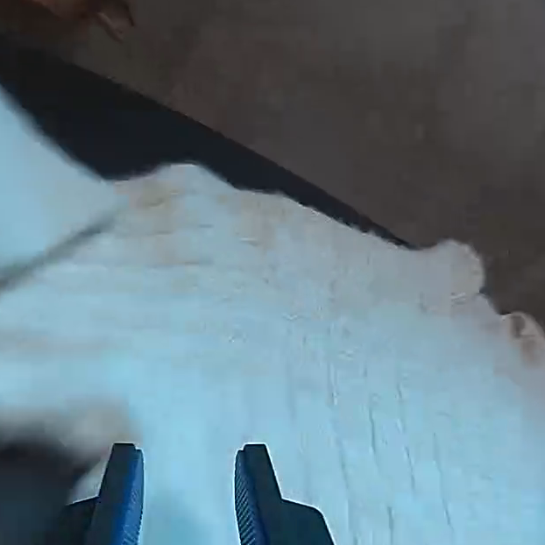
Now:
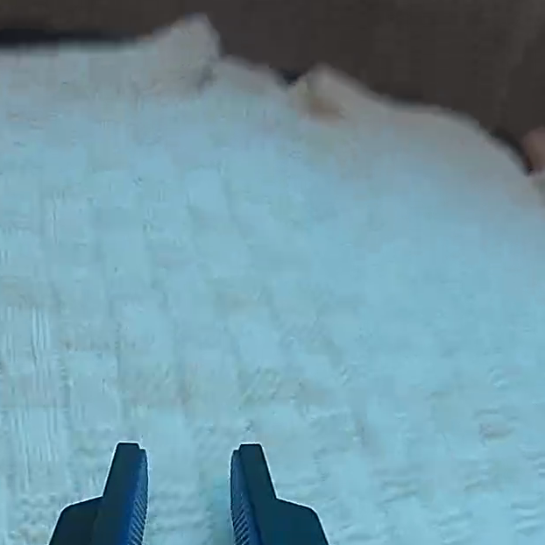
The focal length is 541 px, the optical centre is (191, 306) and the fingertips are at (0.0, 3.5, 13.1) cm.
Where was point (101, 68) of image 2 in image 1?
[400, 270]
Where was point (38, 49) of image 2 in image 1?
[350, 226]
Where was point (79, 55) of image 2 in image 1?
[383, 248]
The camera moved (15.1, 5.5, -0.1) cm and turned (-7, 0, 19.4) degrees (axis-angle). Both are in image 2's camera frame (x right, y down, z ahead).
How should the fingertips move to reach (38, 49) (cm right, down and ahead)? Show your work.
In image 1: (350, 226)
Lens distortion: too large to triangulate
Depth ≈ 27.6 cm
Right of the camera ≈ -8.8 cm
Down from the camera ≈ -14.7 cm
Offset = (right, down, depth) - fingertips = (-8.8, -14.7, 27.6) - (0.0, 3.5, 13.1) = (-8.8, -18.2, 14.5) cm
Between the fingers? no
